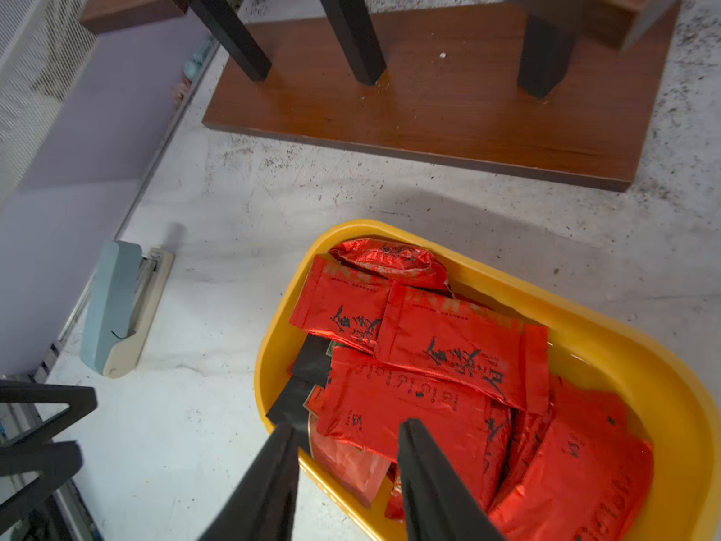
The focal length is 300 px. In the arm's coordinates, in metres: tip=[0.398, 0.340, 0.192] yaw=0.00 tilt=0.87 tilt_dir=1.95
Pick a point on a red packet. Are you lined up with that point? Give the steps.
Red packet: pixel (407, 263)
Spot straight below the gripper: (419, 407)
Error right in the image: about 0.000 m
Error up in the image: about 0.084 m
Image right, in the arm's axes = (cos(yaw), sin(yaw)) = (cos(0.00), sin(0.00)) = (1.000, 0.000)
Image up, in the arm's axes = (-sin(yaw), cos(yaw)) = (0.000, 1.000)
Move = error right * image right + error up * image up = 0.000 * (1.000, 0.000) + 0.084 * (0.000, 1.000) = (0.000, 0.084) m
Goal = tip + move = (0.398, 0.340) + (0.000, 0.084) = (0.398, 0.424) m
Distance to move = sqrt(0.000^2 + 0.084^2) = 0.084 m
Lined up (within 0.02 m)? 0.084 >= 0.02, so no
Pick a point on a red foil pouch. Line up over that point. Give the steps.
Red foil pouch: pixel (581, 491)
Spot straight below the gripper: (419, 407)
Error right in the image: about 0.080 m
Error up in the image: about -0.035 m
Image right, in the arm's axes = (cos(yaw), sin(yaw)) = (cos(0.00), sin(0.00)) = (1.000, 0.000)
Image up, in the arm's axes = (-sin(yaw), cos(yaw)) = (0.000, 1.000)
Move = error right * image right + error up * image up = 0.080 * (1.000, 0.000) + (-0.035) * (0.000, 1.000) = (0.080, -0.035) m
Goal = tip + move = (0.398, 0.340) + (0.080, -0.035) = (0.478, 0.305) m
Distance to move = sqrt(0.080^2 + (-0.035)^2) = 0.087 m
Lined up before the move (within 0.02 m)? 0.087 >= 0.02, so no
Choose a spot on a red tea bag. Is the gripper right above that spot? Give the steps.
Red tea bag: pixel (446, 339)
Spot straight below the gripper: (419, 407)
Error right in the image: about 0.019 m
Error up in the image: about 0.039 m
Image right, in the arm's axes = (cos(yaw), sin(yaw)) = (cos(0.00), sin(0.00)) = (1.000, 0.000)
Image up, in the arm's axes = (-sin(yaw), cos(yaw)) = (0.000, 1.000)
Move = error right * image right + error up * image up = 0.019 * (1.000, 0.000) + 0.039 * (0.000, 1.000) = (0.019, 0.039) m
Goal = tip + move = (0.398, 0.340) + (0.019, 0.039) = (0.417, 0.379) m
Distance to move = sqrt(0.019^2 + 0.039^2) = 0.043 m
Lined up (within 0.02 m)? 0.043 >= 0.02, so no
